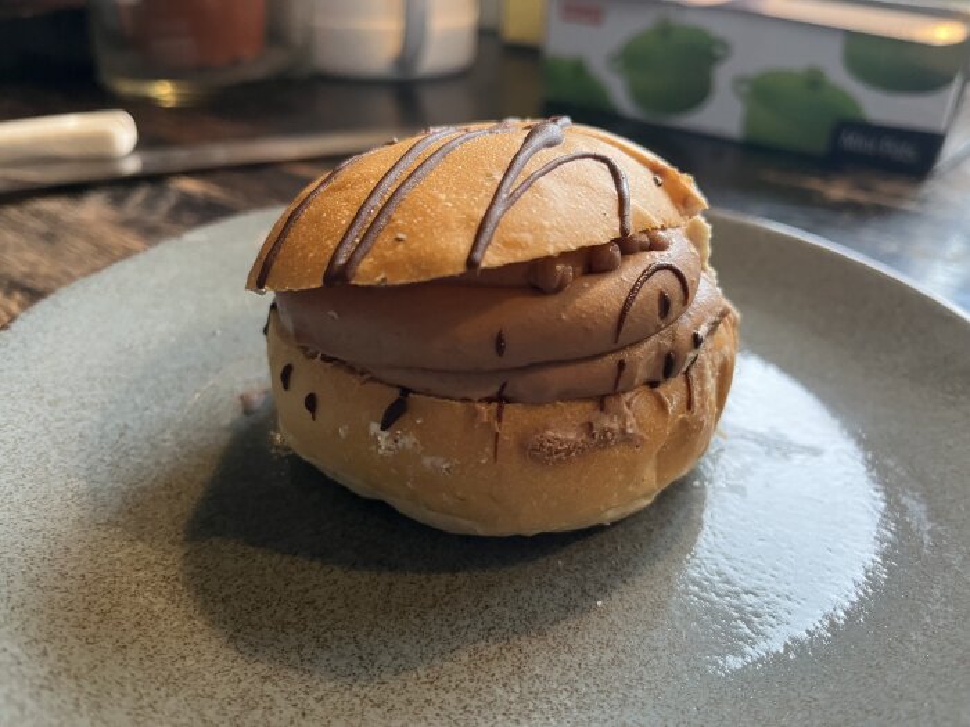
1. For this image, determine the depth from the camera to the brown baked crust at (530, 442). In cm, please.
It's 25.6 cm away.
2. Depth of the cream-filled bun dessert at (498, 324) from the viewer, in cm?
Depth: 25.0 cm.
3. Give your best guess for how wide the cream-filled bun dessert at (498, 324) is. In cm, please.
Something like 9.2 cm.
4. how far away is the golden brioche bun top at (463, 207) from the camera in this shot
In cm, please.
Its depth is about 25.1 cm.
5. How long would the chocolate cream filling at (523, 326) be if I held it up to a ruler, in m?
Around 0.082 m, longest side.
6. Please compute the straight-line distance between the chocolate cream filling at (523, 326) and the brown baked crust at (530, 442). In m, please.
They're about 0.022 m apart.
